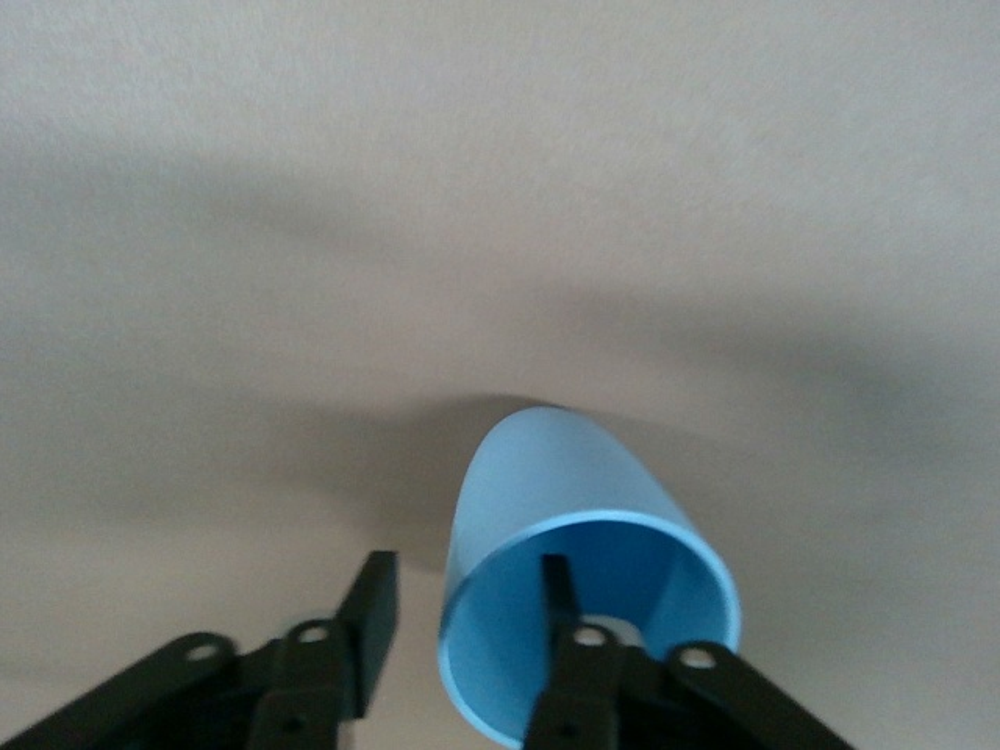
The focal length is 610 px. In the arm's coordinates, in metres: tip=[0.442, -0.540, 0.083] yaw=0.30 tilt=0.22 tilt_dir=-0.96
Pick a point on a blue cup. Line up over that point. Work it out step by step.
Blue cup: pixel (550, 485)
Spot straight below the gripper: (466, 610)
Offset right in the picture ≈ 0.023 m
Offset up in the picture ≈ 0.035 m
Picture right, in the arm's axes = (cos(yaw), sin(yaw)) = (cos(0.30), sin(0.30)) = (0.955, 0.296)
Picture up, in the arm's axes = (-sin(yaw), cos(yaw)) = (-0.296, 0.955)
Move = offset right × picture right + offset up × picture up = 0.023 × (0.955, 0.296) + 0.035 × (-0.296, 0.955) = (0.012, 0.040) m
New position = tip + move = (0.442, -0.540) + (0.012, 0.040) = (0.454, -0.500) m
Length of the move = √(0.012² + 0.040²) = 0.042 m
Lined up to begin with (within 0.02 m)? 0.042 ≥ 0.02, so no
